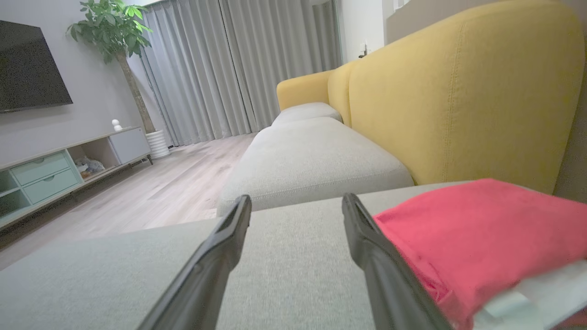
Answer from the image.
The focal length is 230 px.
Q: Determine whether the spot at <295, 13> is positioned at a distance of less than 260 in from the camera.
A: Yep.
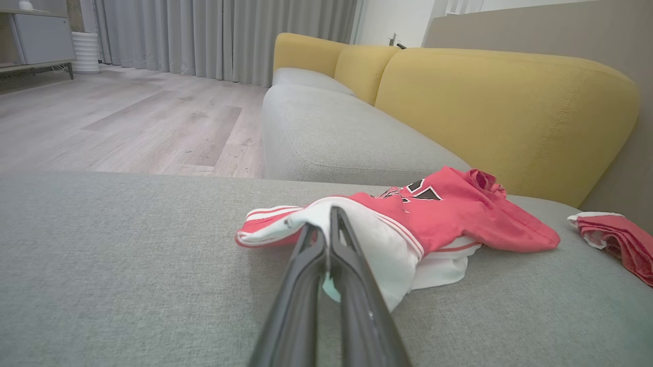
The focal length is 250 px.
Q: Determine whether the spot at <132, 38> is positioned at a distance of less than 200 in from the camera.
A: Yep.
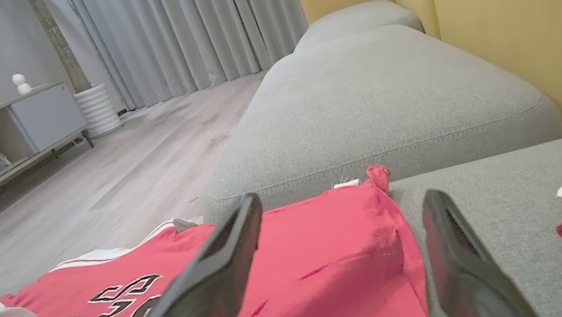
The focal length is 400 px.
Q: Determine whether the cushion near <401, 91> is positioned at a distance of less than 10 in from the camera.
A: Nope.
